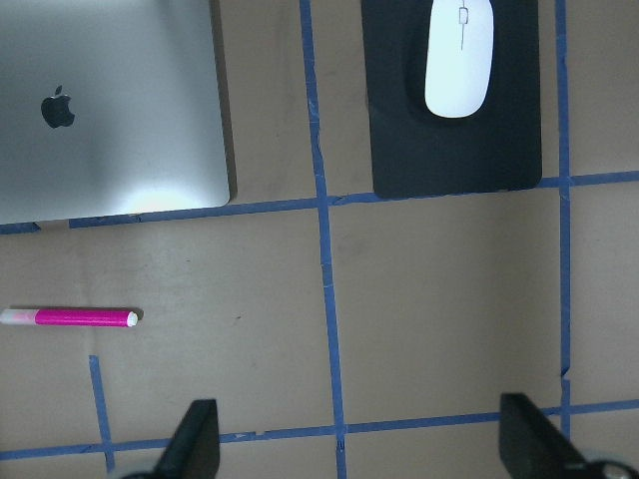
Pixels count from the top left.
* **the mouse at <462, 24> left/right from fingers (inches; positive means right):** 4.5
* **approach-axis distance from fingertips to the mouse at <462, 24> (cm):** 28.0
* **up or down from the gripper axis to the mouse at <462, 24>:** up
